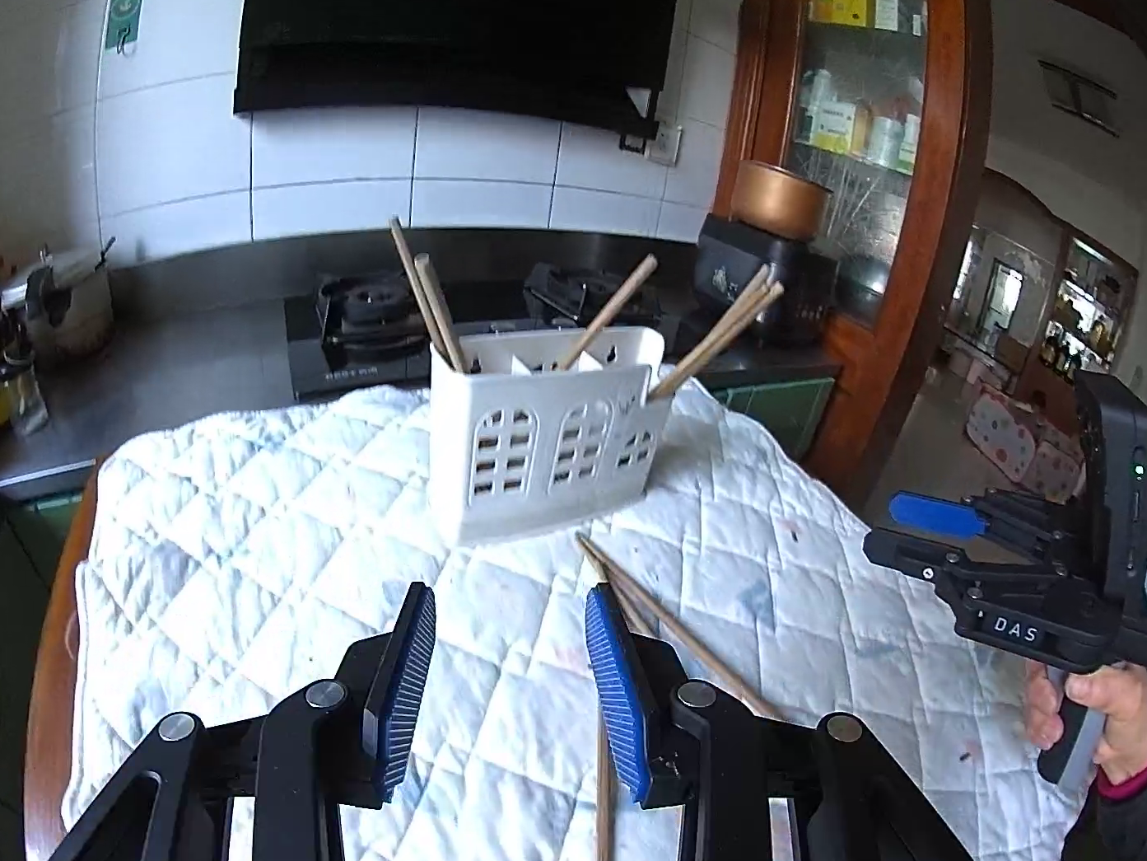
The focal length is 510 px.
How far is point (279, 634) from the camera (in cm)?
29.8
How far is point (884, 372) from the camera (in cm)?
90.4
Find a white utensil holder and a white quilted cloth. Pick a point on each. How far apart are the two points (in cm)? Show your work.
White utensil holder: at (533, 446), depth: about 35.2 cm
White quilted cloth: at (254, 544), depth: about 35.8 cm
Difference across the image: about 22.8 cm
Depth difference = 35.8 - 35.2 = 0.6 cm
Distance = sqrt(difference across the image^2 + depth difference^2) = sqrt(22.8^2 + 0.6^2) = 22.8 cm
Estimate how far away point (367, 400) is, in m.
0.541
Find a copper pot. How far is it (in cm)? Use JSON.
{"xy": [776, 201], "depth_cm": 83.0}
